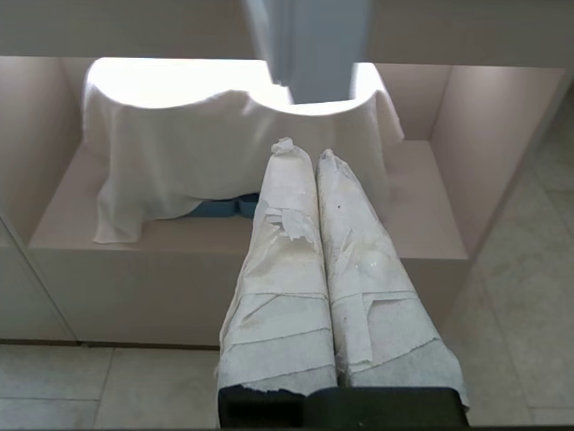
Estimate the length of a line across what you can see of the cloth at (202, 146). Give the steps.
Real size ≈ 58.5 cm
Opposite edges: (92, 151), (401, 139)
Apparent size = sqrt((401 - 92)^2 + (151 - 139)^2) = 309 px
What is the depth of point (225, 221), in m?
0.87
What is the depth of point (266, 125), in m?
0.73
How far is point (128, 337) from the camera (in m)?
1.07
